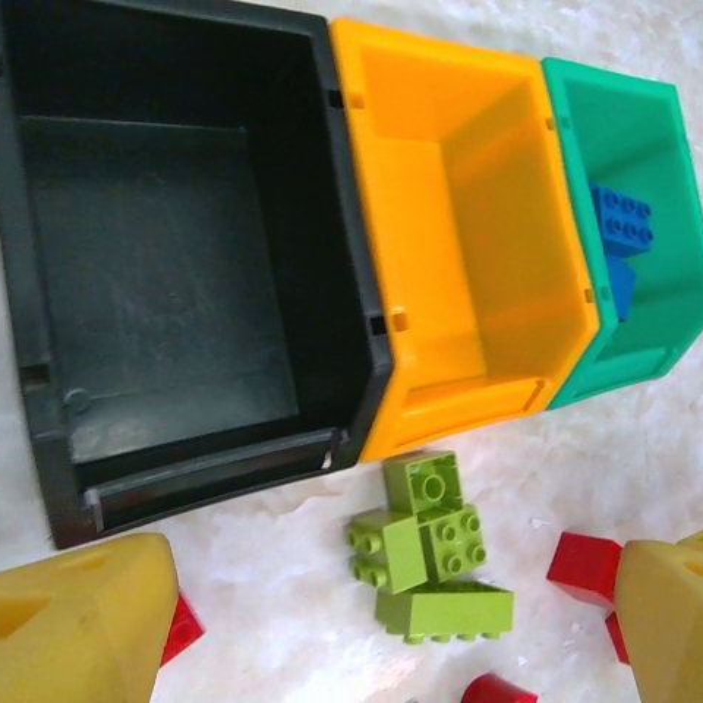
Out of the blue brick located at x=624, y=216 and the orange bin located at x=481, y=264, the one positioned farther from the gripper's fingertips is the blue brick.
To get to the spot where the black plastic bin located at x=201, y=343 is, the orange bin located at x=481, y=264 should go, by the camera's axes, 13.7 cm to the left, 4.8 cm down and 7.6 cm back.
